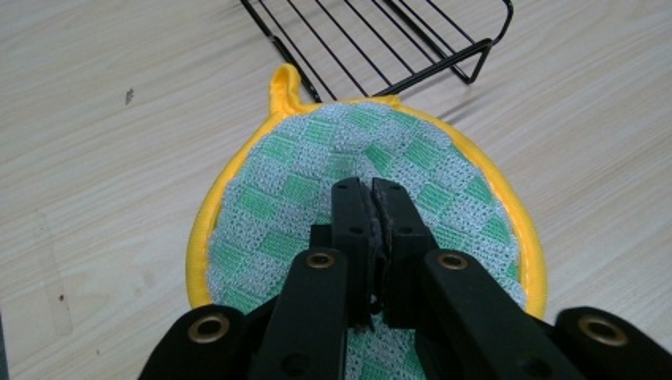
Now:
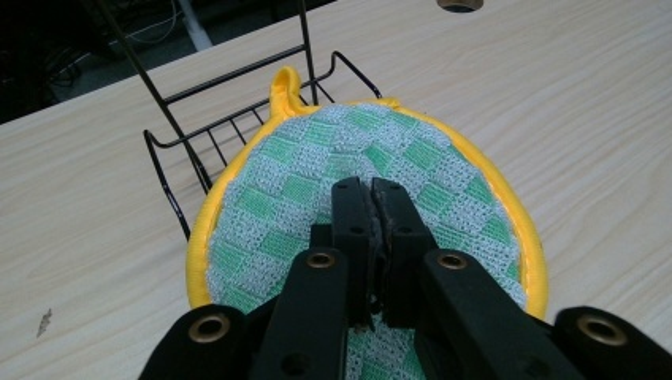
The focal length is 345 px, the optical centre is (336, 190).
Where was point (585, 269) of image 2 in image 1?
[546, 62]
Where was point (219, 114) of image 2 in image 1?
out of view
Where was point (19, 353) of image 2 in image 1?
[116, 114]
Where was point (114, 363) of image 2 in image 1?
[190, 118]
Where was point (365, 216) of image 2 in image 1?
on the gripper
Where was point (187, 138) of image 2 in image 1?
out of view
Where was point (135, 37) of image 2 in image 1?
out of view
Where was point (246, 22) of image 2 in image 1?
out of view
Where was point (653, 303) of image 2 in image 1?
[590, 81]
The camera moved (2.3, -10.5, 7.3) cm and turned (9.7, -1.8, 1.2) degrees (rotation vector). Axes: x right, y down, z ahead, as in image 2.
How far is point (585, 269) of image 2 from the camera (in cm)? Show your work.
In image 1: (546, 62)
Lens distortion: small
With the camera's turn undone = (546, 62) rotated by (-9.7, 1.8, -1.2) degrees = (549, 119)
Disparity in y = 119 - 269 = -150 px
Pixels from centre = 119 - 190 = -71 px
Depth = (focal length × move down - pixels from centre × move ahead) / disparity = (345 × (-10.5) - (-71) × 7.3) / (-150) = (-3622.5 - (-518.3)) / (-150) = -3104.2 / (-150) = 20.7 cm
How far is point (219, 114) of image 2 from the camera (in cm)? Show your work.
In image 1: out of view, so can't triangulate
Depth by eye ≈ 30.0 cm
